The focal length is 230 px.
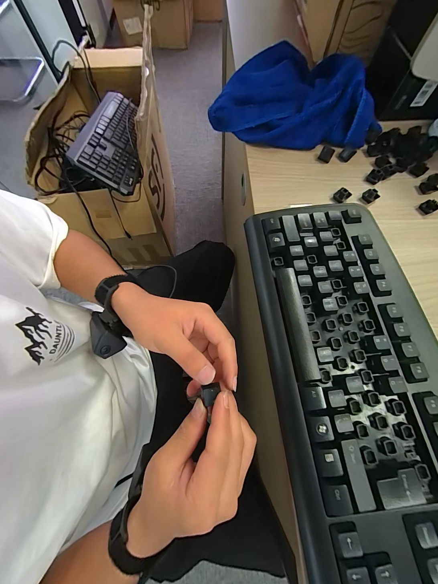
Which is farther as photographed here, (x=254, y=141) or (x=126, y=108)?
(x=126, y=108)

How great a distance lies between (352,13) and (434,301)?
1.413 ft

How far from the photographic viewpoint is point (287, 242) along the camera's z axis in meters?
0.261

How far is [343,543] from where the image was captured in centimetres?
16.7

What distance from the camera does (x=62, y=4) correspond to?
111.1cm

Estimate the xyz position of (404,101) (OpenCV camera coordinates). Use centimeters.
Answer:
(28.4, -29.2, 34.9)

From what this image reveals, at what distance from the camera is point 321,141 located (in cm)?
34.4

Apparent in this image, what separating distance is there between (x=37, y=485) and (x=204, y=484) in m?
0.171

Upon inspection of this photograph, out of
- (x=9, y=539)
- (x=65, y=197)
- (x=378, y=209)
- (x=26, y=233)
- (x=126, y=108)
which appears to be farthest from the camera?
(x=126, y=108)

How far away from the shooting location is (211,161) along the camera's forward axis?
1380mm

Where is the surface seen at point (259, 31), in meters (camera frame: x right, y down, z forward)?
(0.118, -0.757, 0.664)

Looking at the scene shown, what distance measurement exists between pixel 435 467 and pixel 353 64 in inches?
18.00

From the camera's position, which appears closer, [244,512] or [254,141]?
[254,141]

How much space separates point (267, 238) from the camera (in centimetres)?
27.0

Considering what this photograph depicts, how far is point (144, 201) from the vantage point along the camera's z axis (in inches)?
26.09

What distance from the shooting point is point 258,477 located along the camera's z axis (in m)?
0.445

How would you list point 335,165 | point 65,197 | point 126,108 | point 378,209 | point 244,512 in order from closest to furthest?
point 378,209 → point 335,165 → point 244,512 → point 65,197 → point 126,108

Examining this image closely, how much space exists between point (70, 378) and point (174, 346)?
0.155m

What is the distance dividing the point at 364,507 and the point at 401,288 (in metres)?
0.201

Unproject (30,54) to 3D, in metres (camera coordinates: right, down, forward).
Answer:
(-1.349, -1.699, 1.633)

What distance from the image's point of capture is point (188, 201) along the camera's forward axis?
127.0 centimetres

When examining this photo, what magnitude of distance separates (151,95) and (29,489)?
0.875 metres

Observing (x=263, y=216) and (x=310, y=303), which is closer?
(x=310, y=303)
